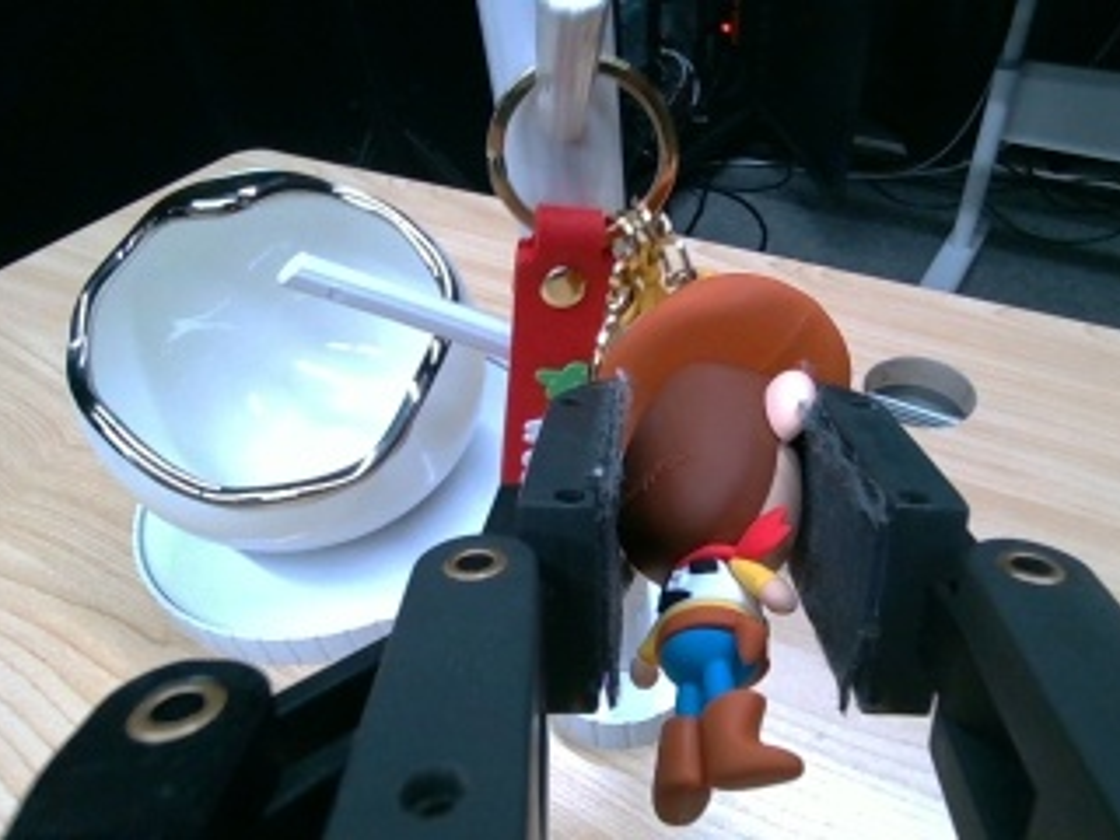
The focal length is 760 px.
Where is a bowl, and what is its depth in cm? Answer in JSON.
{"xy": [278, 411], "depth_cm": 30.5}
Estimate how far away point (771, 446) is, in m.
0.101
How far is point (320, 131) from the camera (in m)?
1.385
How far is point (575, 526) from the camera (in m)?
0.075
